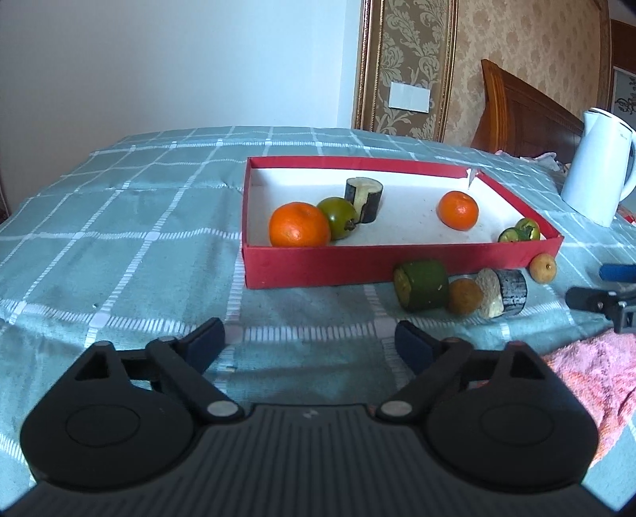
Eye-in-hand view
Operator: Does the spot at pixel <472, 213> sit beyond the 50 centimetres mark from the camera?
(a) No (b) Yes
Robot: a
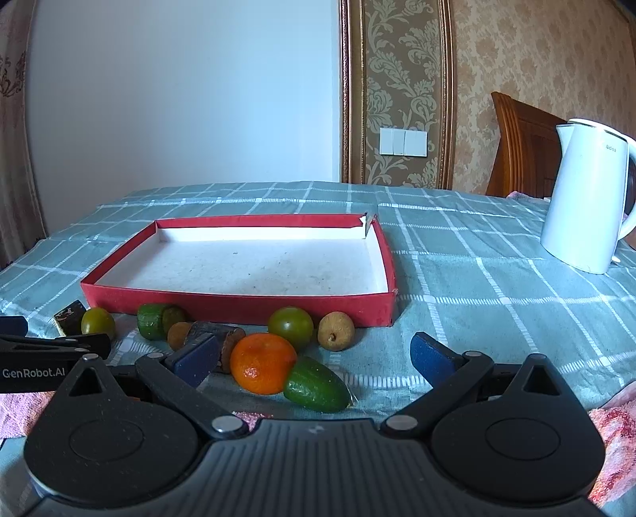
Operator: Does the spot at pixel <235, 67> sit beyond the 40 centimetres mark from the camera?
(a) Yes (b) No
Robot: a
